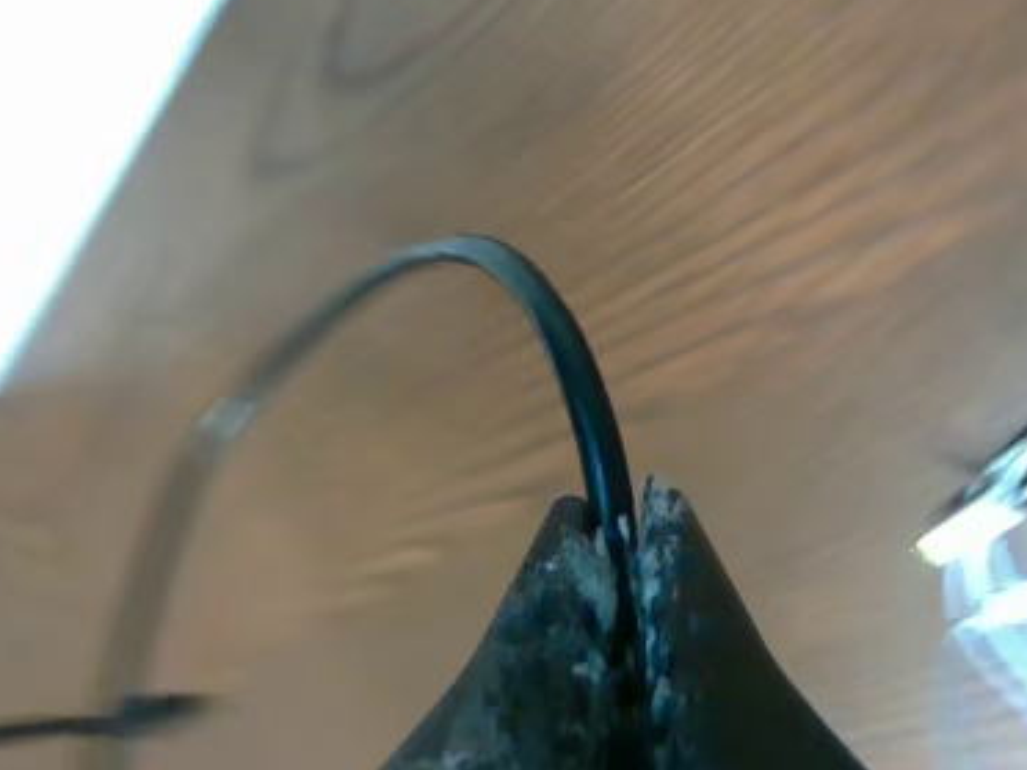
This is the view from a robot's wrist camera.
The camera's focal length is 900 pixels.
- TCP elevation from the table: 25.4 cm
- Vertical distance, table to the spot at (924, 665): 0.0 cm
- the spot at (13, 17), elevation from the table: 11.0 cm
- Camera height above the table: 32.6 cm
